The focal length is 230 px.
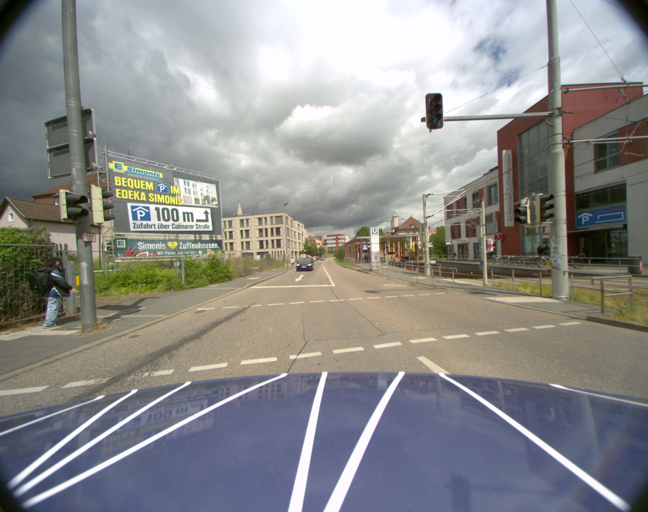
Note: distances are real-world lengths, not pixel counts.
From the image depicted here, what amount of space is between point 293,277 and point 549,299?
14421 millimetres

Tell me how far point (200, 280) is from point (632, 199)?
1213 inches

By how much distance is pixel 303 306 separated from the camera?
7.64 metres

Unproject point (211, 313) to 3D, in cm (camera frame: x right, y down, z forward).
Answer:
(-354, 171, 711)

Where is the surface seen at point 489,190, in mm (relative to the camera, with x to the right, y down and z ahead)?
(23037, -9501, 31991)

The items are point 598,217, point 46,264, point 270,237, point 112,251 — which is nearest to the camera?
point 46,264

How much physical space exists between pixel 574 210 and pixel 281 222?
187 feet

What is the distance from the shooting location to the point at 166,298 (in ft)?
31.5

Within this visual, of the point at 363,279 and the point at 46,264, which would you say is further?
the point at 363,279

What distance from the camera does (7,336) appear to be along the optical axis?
5220 millimetres

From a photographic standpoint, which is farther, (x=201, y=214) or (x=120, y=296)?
(x=201, y=214)

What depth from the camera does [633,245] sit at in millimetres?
17156

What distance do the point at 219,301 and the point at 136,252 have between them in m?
8.07

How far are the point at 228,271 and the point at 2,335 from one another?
31.9 feet

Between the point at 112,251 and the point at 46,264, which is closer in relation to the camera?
the point at 46,264

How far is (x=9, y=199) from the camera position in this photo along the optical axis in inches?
679

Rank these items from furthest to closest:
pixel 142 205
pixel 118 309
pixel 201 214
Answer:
pixel 201 214 → pixel 142 205 → pixel 118 309

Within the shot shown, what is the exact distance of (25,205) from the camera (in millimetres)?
17776

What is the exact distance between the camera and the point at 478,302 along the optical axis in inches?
302

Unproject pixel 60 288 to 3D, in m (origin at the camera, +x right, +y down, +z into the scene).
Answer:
(-6.25, 0.70, 5.37)

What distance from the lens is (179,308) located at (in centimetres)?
768

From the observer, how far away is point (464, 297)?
8.44 m

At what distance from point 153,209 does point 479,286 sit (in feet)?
60.8
